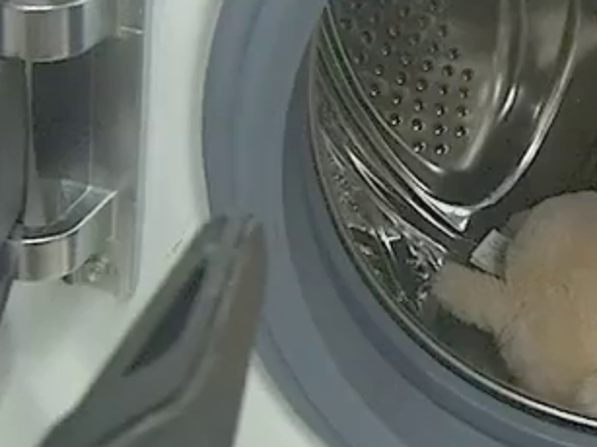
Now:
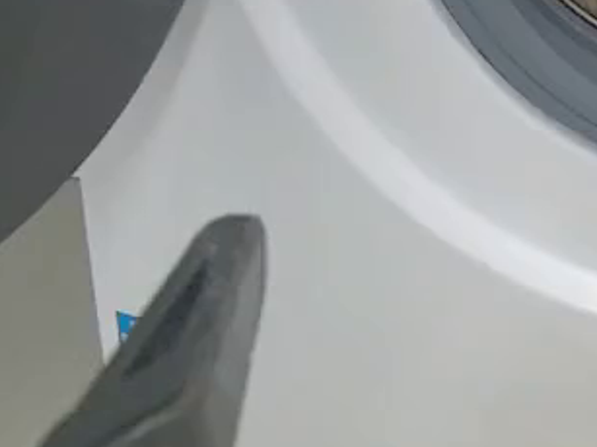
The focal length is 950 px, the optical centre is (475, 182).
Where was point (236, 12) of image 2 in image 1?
[32, 407]
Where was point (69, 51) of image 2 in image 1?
out of view
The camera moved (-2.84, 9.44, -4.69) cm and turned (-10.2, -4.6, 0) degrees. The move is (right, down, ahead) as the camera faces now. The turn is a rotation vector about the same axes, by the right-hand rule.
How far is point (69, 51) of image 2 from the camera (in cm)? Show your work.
In image 1: out of view, so can't triangulate
Estimated depth ≈ 34.6 cm
